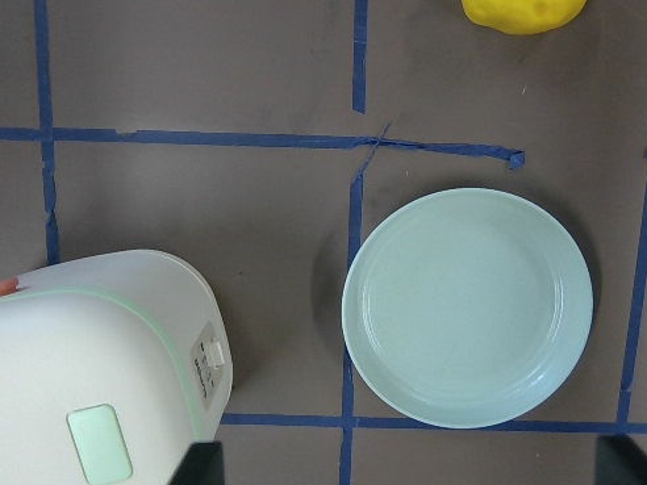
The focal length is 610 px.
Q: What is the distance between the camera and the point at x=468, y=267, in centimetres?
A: 49.0 cm
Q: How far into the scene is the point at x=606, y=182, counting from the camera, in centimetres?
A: 47.6 cm
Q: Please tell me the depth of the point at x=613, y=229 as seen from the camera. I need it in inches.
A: 19.1 in
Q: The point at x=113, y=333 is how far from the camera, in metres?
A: 0.341 m
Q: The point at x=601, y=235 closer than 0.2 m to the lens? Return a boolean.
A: False
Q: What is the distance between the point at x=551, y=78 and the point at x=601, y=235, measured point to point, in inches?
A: 5.3 in
